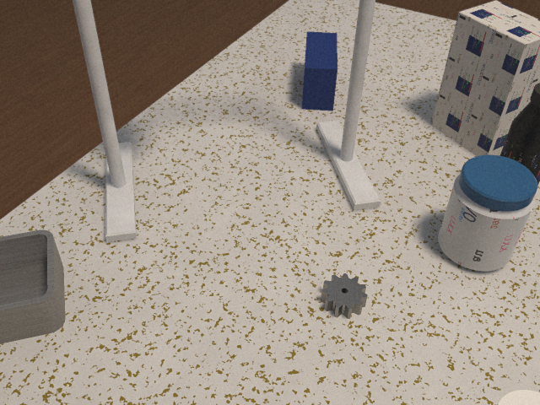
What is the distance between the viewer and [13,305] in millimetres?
482

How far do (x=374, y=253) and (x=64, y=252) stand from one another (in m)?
0.316

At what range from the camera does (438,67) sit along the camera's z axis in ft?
2.904

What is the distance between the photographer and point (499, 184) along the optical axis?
52.8 cm

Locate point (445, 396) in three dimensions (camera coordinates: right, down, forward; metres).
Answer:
(0.145, 0.160, 0.476)

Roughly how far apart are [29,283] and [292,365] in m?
0.263

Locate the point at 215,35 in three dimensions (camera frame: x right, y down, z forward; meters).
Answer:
(-0.259, -0.796, 2.745)

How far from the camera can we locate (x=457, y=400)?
1.554 feet

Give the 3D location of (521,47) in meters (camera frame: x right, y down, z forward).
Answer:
(0.266, -0.164, 0.611)

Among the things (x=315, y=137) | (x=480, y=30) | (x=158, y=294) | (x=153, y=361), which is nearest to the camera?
(x=153, y=361)

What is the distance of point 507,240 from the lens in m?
0.544

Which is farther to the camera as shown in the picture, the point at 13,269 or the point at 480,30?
the point at 480,30

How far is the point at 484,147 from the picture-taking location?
27.66 inches

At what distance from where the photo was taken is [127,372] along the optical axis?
48.7 centimetres

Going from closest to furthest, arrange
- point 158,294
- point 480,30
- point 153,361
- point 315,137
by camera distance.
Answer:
point 153,361, point 158,294, point 480,30, point 315,137

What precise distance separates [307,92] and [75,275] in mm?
386

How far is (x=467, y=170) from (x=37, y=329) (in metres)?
0.416

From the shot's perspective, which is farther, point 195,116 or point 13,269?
point 195,116

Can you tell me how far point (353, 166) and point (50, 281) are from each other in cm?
35.8

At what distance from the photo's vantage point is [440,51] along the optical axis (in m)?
0.922

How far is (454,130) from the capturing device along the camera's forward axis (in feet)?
2.411

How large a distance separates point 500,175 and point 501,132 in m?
0.174

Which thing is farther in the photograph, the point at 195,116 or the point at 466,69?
the point at 195,116
